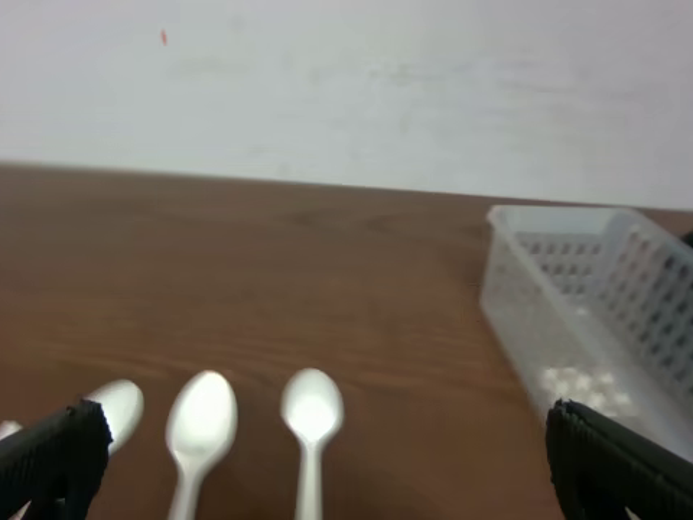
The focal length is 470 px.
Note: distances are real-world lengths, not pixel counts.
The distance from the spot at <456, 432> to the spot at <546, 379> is 0.064 m.
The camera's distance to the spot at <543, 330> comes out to 0.283 m.
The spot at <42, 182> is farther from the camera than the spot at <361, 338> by 0.194 m.
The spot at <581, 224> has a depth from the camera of 0.390 m.
